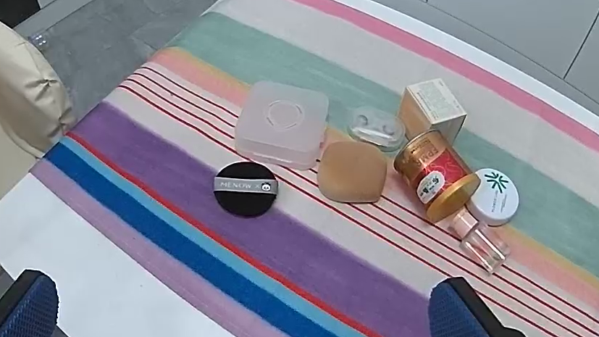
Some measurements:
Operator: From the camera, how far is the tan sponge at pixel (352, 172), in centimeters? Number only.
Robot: 38.8
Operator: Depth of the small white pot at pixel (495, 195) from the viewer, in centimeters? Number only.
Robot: 36.6
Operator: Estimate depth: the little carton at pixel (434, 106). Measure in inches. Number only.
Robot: 15.2
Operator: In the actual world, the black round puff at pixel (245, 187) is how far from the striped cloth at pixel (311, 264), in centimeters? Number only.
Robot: 8.6
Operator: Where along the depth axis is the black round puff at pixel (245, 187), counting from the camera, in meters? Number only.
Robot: 0.382
